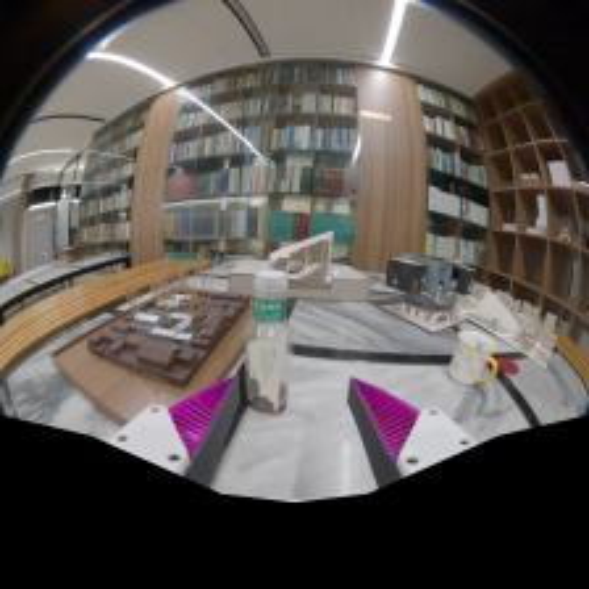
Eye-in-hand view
- What's the camera's distance to the point at (x=306, y=466) in metres? Roughly is fine.
- It's 0.2m away.
- How far is the point at (x=387, y=185) from me, looking through this camera in metres? Roughly is fine.
- Estimated at 2.0m.
- What's the as-the-crow-flies distance from the point at (x=387, y=185) to the point at (x=440, y=206) in metres? Roughly is fine.
- ~0.6m
- depth from camera for the point at (x=440, y=206)
I need it in metres. Roughly is fine.
- Somewhere near 2.0m.
- For this image, determine the depth of the point at (x=335, y=127). I need it in metres. Roughly is fine.
- That's 2.0m.
- Assess if the point at (x=464, y=308) is at a larger distance from the camera than the point at (x=235, y=182).
- no
- Can you tell how far the point at (x=416, y=151) is from the camera in metres? Roughly is fine.
- 1.8m or so.
